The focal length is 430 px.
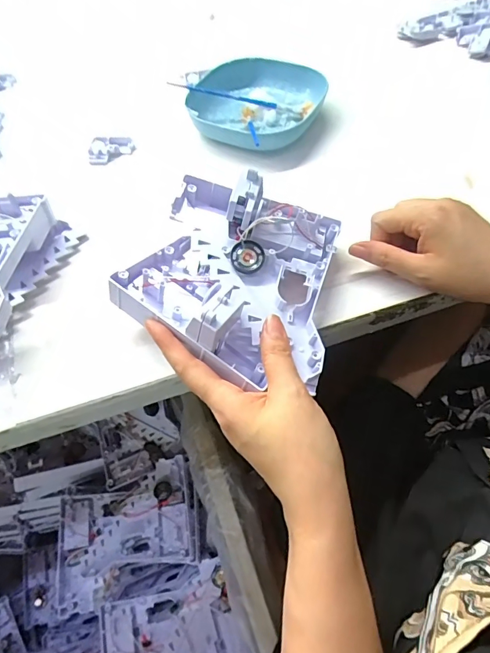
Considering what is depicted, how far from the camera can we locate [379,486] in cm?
46.7

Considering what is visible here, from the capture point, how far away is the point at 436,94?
60.9cm

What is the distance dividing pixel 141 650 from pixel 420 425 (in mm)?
441

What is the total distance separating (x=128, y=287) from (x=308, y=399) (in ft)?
0.505

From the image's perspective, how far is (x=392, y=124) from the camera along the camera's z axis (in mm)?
704

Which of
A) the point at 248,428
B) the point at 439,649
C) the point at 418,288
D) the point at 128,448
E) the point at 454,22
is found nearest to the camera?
the point at 439,649

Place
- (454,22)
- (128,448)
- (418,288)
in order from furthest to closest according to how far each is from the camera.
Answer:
(128,448) → (454,22) → (418,288)

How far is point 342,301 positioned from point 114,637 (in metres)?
0.511

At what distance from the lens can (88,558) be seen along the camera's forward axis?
571 mm

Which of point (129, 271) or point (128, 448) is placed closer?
point (129, 271)

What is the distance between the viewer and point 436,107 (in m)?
0.626

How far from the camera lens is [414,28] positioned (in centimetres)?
52.2

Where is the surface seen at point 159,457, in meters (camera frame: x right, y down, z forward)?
(-0.131, 0.201, 0.653)

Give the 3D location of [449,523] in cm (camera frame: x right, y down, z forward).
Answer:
(15.3, 14.8, 32.1)

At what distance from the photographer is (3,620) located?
0.762 meters

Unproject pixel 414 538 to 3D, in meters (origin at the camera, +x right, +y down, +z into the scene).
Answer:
(0.132, 0.165, 0.332)

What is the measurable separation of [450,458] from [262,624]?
299 millimetres

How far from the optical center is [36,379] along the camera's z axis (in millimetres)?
323

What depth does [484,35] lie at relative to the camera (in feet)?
1.629

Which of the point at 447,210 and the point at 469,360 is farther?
the point at 469,360

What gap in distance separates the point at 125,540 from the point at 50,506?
187mm

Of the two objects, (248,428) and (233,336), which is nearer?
(248,428)

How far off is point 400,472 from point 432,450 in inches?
1.71
